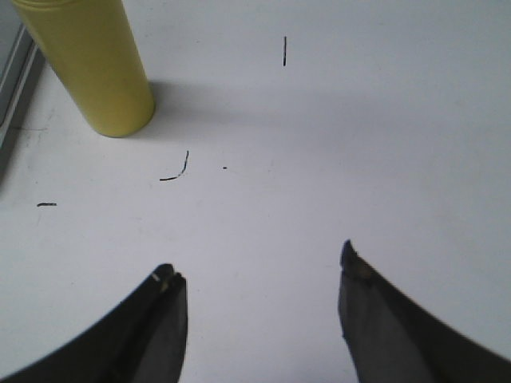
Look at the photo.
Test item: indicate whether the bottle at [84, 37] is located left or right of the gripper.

left

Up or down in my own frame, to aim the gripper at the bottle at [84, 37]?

up

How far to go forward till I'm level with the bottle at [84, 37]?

16.8 cm

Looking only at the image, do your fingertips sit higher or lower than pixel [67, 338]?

higher

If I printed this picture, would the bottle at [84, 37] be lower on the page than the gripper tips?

no

